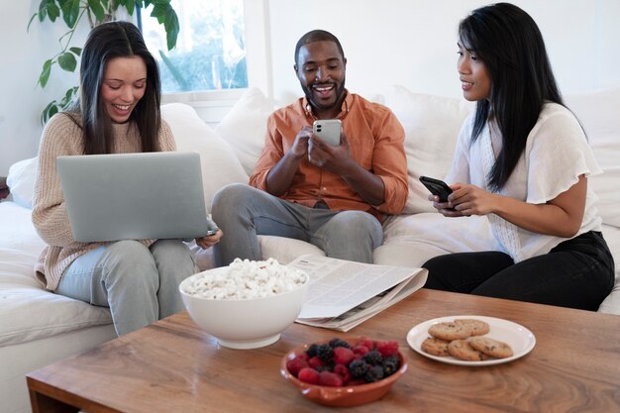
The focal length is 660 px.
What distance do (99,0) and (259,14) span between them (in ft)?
2.51

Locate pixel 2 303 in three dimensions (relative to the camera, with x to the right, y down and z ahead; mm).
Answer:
(-720, 227, 1546)

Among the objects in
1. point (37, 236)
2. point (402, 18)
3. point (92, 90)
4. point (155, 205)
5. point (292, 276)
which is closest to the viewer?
point (292, 276)

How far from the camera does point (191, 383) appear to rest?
95cm

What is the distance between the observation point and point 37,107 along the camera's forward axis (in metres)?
3.25

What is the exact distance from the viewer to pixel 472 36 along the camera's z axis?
1.59m

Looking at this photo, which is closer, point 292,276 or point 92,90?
point 292,276

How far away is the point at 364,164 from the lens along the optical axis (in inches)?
82.8

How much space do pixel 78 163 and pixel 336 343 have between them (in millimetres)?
770

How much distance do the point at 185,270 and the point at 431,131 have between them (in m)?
0.99

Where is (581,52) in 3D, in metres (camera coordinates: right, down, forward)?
(0.93, -0.52, 2.25)

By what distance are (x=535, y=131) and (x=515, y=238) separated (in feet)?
0.84

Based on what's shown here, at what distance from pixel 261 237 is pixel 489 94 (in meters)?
0.76

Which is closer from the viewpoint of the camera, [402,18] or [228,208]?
[228,208]

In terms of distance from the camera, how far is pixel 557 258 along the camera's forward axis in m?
1.46

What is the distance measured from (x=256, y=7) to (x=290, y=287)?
2085 millimetres

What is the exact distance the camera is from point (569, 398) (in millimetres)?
841

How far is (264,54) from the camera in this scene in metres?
2.88

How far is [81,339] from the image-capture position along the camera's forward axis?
1.65 metres

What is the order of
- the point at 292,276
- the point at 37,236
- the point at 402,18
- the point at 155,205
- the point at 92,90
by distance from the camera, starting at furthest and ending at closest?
the point at 402,18, the point at 37,236, the point at 92,90, the point at 155,205, the point at 292,276

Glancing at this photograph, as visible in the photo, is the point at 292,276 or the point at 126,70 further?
the point at 126,70

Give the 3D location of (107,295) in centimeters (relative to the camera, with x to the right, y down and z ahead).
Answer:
(-48, 21, 157)

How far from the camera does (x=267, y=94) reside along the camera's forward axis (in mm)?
2924
